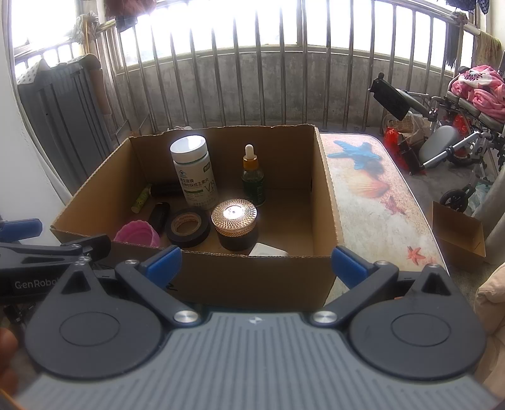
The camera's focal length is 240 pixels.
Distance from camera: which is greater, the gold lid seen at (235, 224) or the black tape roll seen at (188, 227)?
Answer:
The black tape roll.
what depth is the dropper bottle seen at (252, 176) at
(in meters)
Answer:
Roughly 0.339 m.
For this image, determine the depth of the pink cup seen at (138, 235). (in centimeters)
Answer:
Roughly 31.8 cm.
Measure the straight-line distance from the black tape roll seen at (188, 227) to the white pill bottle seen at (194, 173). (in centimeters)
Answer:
Roughly 8.2 cm.
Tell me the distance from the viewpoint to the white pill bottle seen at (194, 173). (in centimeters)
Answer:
Roughly 32.4 cm.
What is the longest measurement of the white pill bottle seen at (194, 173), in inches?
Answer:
Roughly 4.5 in.
